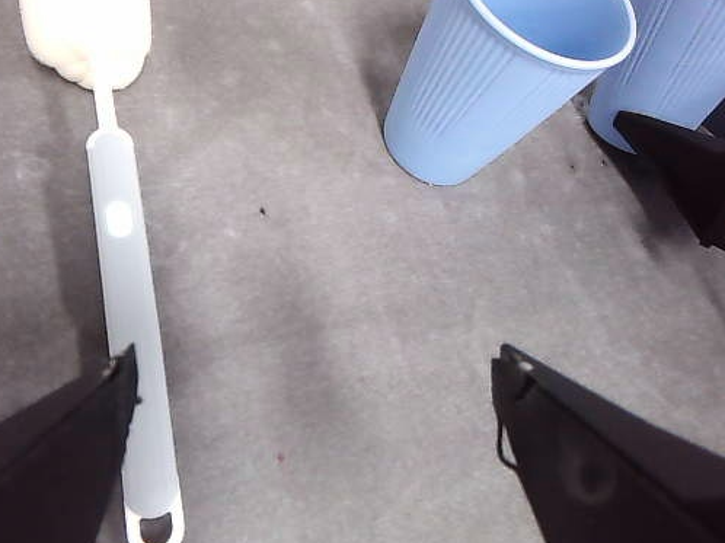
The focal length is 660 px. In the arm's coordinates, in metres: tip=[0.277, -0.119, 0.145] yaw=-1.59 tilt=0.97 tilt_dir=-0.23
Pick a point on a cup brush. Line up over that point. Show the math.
Cup brush: pixel (118, 252)
Going straight down, the gripper lands at: (212, 506)
Offset right in the image ≈ -0.047 m
Offset up in the image ≈ 0.085 m
Image right, in the arm's axes = (cos(yaw), sin(yaw)) = (cos(-1.59), sin(-1.59)) = (-0.019, -1.000)
Image up, in the arm's axes = (-sin(yaw), cos(yaw)) = (1.000, -0.019)
Move = offset right × image right + offset up × image up = -0.047 × (-0.019, -1.000) + 0.085 × (1.000, -0.019) = (0.086, 0.045) m
New position = tip + move = (0.277, -0.119) + (0.086, 0.045) = (0.363, -0.074) m
Distance to move = √(0.086² + 0.045²) = 0.097 m
Lined up already (within 0.02 m)? 0.097 ≥ 0.02, so no
